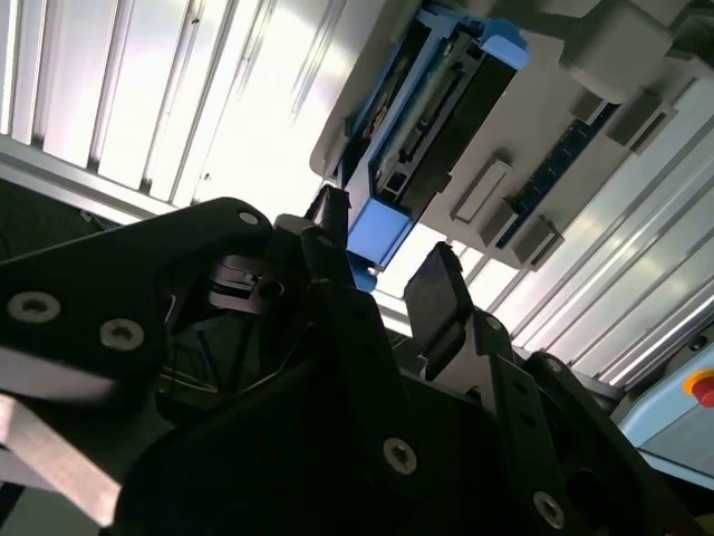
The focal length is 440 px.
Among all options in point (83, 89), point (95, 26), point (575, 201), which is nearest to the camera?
point (95, 26)

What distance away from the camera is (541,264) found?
353mm

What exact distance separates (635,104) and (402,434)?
1.080 ft

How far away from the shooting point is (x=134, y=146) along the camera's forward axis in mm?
328

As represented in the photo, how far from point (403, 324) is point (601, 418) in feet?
1.049

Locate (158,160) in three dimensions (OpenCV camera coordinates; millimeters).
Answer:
(-149, -79, 334)

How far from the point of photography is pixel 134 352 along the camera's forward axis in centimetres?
6.5

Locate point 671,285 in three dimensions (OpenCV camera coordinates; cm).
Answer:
(29.2, 1.9, 40.4)

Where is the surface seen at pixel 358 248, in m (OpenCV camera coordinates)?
(0.001, -0.007, 0.191)

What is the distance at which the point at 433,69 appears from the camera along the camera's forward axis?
0.587ft

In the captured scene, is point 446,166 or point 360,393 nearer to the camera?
point 360,393

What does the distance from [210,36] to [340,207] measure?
0.217 meters

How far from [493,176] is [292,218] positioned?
23.6cm

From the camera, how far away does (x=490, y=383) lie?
9.6 centimetres

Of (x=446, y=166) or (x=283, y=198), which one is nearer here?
(x=446, y=166)

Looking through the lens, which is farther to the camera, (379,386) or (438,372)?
(438,372)

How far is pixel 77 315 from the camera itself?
6.6 cm

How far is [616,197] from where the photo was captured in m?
0.354

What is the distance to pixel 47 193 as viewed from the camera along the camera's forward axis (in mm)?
343

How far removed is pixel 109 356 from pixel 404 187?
13.7 cm

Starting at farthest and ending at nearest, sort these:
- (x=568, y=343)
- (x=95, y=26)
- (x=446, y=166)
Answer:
(x=568, y=343)
(x=95, y=26)
(x=446, y=166)

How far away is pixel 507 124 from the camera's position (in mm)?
313

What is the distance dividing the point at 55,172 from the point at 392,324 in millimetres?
306
